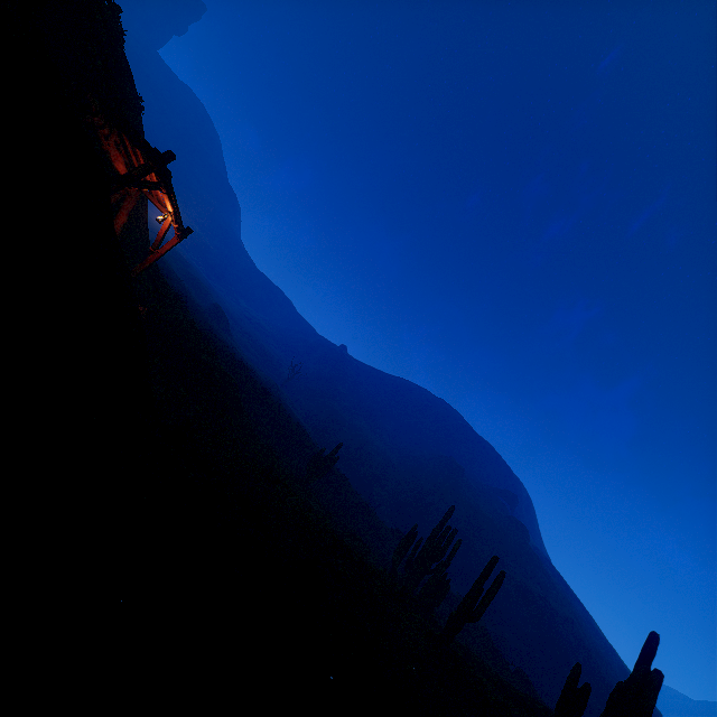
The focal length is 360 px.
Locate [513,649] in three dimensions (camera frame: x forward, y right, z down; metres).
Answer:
(36.19, 15.66, 29.35)

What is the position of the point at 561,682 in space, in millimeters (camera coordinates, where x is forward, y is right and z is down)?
(35906, 20366, 32484)

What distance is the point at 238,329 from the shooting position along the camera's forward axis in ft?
251

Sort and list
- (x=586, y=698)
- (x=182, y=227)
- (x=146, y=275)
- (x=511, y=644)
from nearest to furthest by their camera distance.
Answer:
(x=586, y=698), (x=182, y=227), (x=146, y=275), (x=511, y=644)

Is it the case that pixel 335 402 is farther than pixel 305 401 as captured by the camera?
Yes

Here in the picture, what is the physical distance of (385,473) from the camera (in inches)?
2373

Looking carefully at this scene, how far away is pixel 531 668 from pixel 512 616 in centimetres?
581

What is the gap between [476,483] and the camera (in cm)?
7394

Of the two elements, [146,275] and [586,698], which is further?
[146,275]

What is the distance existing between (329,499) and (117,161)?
27890 mm

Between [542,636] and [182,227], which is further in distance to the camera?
[542,636]

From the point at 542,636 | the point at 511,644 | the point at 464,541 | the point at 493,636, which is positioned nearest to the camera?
the point at 493,636

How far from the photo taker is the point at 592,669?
40.9m

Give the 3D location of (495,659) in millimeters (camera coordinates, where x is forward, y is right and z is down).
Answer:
(25094, 9606, 21055)

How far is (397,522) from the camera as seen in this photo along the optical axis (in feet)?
158

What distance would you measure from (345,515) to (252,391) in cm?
1360

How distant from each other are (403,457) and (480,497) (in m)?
15.7

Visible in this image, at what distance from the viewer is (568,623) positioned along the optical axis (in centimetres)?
4500

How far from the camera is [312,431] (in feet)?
189

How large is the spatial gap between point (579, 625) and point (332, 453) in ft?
155

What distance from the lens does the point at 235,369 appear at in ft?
99.3

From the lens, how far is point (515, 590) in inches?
1751

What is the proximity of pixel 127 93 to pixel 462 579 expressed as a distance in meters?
53.7
